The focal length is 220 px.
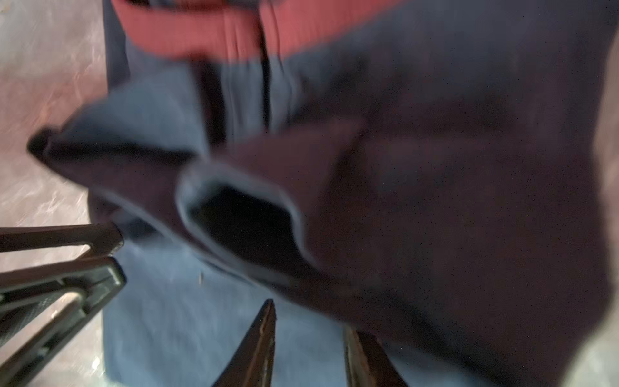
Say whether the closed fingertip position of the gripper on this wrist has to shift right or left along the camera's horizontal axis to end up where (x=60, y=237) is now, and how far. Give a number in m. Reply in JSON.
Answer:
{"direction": "left", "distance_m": 0.132}

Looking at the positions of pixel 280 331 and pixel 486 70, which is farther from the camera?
pixel 280 331

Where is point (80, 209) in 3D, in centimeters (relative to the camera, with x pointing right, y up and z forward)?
(-20.7, -1.8, 19.9)

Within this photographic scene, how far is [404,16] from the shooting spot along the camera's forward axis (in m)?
0.088

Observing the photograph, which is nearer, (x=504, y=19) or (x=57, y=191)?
(x=504, y=19)

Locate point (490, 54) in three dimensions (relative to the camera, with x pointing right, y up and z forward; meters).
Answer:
(0.072, 0.048, 0.084)

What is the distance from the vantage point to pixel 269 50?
0.098m

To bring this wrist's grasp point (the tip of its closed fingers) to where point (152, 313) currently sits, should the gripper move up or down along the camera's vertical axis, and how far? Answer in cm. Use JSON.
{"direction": "down", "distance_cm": 2.5}

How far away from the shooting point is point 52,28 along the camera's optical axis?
182 millimetres

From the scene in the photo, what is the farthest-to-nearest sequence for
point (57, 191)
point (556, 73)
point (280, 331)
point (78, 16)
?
point (57, 191) > point (78, 16) > point (280, 331) > point (556, 73)

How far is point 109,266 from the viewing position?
0.102 metres

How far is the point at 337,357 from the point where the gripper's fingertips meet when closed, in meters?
0.037

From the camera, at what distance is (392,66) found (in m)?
0.089

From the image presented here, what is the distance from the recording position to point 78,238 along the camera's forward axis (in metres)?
0.120

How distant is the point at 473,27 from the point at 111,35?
21.9 cm

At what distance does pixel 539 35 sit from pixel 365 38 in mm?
61

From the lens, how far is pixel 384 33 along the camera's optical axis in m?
0.090

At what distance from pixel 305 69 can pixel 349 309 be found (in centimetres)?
9.6

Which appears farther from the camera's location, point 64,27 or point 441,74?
point 64,27

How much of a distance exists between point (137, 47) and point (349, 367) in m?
0.192

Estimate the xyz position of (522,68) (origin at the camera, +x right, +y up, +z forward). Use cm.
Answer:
(8.2, 4.2, 8.1)

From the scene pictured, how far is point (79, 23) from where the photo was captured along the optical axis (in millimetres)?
169

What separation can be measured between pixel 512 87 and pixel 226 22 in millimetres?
124

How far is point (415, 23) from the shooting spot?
8.8cm

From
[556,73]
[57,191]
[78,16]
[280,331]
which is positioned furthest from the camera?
[57,191]

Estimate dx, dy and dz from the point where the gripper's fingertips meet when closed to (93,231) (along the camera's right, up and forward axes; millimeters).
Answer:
(-120, 27, 29)

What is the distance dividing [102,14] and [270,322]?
228 millimetres
